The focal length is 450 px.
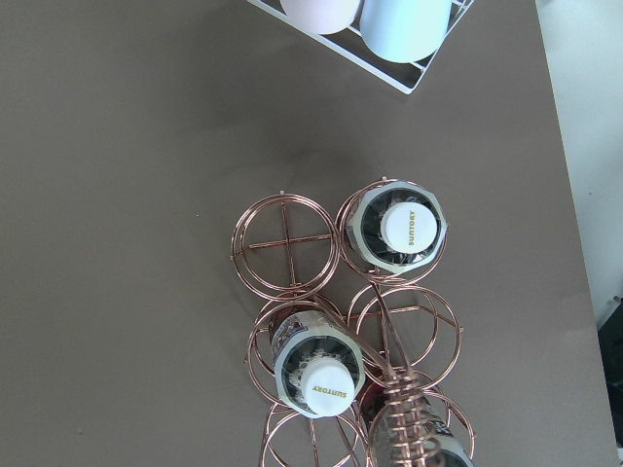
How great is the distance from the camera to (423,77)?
477 mm

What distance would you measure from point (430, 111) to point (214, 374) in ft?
1.177

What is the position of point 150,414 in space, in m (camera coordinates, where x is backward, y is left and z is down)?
(-0.475, 0.170, 0.188)

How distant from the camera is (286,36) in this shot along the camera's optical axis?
1.547 ft

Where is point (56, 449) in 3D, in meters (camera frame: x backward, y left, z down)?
(-0.472, 0.267, 0.224)

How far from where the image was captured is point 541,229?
48.5cm

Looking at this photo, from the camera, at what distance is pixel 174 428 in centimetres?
47.7

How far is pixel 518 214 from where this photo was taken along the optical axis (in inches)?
19.05

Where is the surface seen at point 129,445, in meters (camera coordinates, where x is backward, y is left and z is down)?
(-0.475, 0.191, 0.220)

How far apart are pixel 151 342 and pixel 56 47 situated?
32.0 cm

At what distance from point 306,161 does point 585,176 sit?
377mm

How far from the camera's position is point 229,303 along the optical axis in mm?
476

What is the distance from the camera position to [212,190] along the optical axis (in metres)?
0.472

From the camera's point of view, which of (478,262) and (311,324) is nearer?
(311,324)

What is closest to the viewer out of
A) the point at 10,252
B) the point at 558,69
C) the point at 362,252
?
the point at 362,252

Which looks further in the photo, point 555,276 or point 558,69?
point 558,69

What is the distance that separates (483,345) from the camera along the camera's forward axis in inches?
19.14

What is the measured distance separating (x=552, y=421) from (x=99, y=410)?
0.484 m

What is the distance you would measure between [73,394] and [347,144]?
1.272ft

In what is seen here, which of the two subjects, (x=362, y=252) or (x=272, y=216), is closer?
(x=362, y=252)

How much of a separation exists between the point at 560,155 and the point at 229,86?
0.359 meters

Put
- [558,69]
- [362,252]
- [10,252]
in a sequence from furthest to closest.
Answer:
[558,69] → [10,252] → [362,252]

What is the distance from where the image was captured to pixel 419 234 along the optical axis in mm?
276
